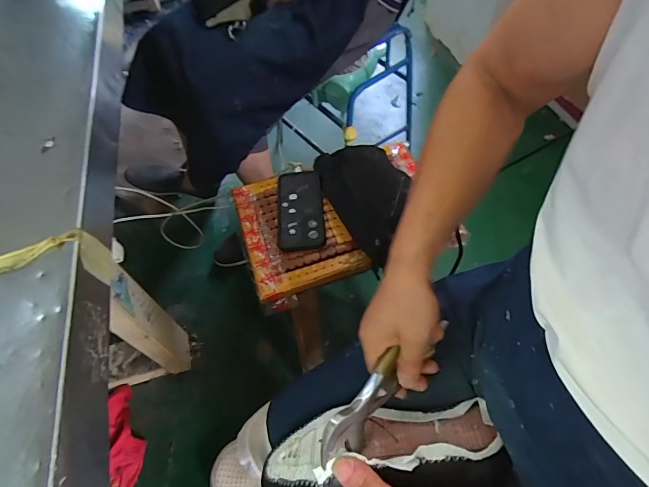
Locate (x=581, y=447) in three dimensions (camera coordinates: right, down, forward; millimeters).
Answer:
(177, 141, 261)

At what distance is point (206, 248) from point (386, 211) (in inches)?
29.70

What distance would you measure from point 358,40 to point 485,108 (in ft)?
2.145

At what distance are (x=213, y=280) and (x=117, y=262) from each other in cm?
50.7

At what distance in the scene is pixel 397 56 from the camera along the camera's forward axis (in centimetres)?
110.5

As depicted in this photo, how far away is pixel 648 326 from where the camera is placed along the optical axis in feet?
0.691

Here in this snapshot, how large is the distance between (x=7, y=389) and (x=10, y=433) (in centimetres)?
3.3

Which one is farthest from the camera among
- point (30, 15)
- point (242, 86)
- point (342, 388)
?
point (242, 86)

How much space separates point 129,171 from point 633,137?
1230 mm

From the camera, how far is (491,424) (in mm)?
364

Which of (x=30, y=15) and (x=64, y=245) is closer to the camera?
(x=64, y=245)

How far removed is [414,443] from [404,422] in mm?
23

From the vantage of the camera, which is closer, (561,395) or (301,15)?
(561,395)

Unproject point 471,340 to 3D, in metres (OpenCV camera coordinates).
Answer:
(0.155, 0.103, 0.400)

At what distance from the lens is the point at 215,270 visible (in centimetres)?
121.9

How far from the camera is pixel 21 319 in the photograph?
1.030 ft

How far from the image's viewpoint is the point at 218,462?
2.724ft

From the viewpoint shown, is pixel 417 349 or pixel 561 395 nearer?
pixel 561 395

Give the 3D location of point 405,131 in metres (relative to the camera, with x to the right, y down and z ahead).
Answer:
(0.287, -0.397, 1.340)

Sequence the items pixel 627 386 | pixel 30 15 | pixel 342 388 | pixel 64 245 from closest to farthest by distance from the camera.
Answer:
1. pixel 627 386
2. pixel 64 245
3. pixel 342 388
4. pixel 30 15

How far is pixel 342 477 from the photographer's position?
0.334 meters

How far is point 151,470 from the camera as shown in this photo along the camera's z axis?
34.56 inches

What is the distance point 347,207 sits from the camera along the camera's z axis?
2.369 ft
